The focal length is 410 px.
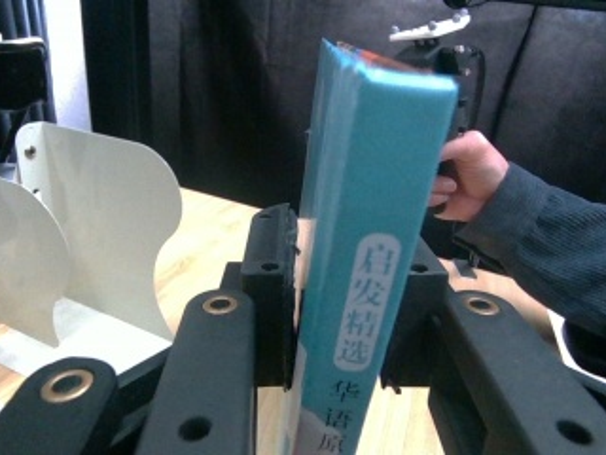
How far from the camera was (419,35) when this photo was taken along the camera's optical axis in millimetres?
344

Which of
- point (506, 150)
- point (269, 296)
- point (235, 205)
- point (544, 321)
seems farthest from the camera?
point (506, 150)

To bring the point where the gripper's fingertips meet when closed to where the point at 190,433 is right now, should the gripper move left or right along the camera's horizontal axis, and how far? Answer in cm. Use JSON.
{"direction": "left", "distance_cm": 1.9}

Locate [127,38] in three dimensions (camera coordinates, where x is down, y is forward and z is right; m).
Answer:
(-0.634, 1.356, -0.591)

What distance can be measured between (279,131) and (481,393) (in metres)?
1.442

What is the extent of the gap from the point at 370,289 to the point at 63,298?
16.24 inches

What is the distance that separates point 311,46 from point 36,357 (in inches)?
47.60

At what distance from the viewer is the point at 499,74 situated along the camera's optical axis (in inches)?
43.72

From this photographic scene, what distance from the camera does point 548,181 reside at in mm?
1156

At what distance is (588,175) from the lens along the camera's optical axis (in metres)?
1.123

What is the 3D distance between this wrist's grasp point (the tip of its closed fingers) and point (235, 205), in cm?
54.4

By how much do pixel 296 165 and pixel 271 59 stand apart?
1.190 ft

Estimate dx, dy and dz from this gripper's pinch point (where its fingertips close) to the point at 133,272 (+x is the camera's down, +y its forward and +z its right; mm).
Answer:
(30, 231, -150)

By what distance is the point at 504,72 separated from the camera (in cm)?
110.3

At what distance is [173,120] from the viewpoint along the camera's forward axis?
158.0 cm

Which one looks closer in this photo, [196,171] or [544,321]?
[544,321]

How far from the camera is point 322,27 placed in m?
1.263

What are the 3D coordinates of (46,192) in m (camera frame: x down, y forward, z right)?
(-0.030, 0.341, -0.219)

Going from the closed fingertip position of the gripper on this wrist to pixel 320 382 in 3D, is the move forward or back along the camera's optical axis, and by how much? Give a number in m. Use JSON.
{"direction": "back", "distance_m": 0.046}

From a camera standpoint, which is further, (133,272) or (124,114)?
(124,114)

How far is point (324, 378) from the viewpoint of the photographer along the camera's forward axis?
0.221 feet

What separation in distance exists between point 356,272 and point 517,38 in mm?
1250

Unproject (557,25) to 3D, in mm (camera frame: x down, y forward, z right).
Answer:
(-502, 1039, 632)

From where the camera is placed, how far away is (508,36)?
1076mm

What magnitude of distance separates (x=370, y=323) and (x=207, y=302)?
0.030 meters

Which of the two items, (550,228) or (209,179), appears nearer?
(550,228)

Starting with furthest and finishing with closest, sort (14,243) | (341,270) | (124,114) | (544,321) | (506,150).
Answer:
(124,114)
(506,150)
(544,321)
(14,243)
(341,270)
